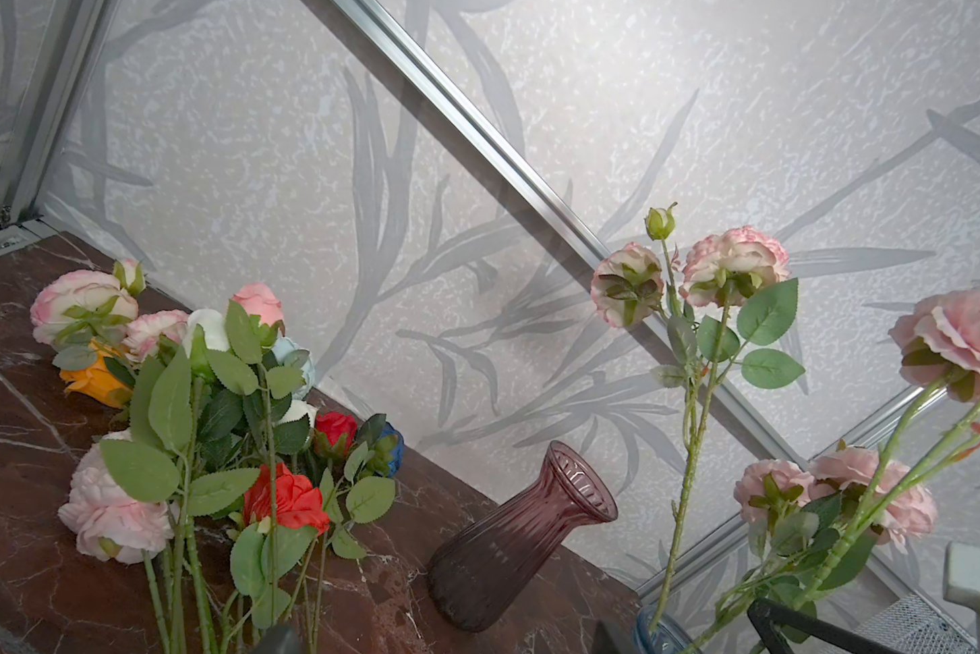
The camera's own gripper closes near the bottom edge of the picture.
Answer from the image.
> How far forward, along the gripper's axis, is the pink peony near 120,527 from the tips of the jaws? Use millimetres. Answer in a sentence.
Depth-wise, along the approach, the pink peony near 120,527 lies in front of the fingers by 161 millimetres.
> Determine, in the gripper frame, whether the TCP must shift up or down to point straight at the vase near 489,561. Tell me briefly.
You'd move down.
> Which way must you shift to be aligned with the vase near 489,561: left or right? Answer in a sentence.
To bring the tool in line with the vase near 489,561, nudge it right.
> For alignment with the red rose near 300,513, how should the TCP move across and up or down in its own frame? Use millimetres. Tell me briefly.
It's 117 millimetres left and 171 millimetres down.
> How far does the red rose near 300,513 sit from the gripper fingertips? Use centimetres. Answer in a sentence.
From the end effector fingertips to the red rose near 300,513 it is 31.6 centimetres.
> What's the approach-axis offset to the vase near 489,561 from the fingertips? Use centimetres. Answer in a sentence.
Projected onto the approach axis, the distance from the fingertips to the vase near 489,561 comes to 30.3 centimetres.
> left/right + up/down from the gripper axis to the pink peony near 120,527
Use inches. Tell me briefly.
Shift 8.0 inches left and 4.5 inches down.
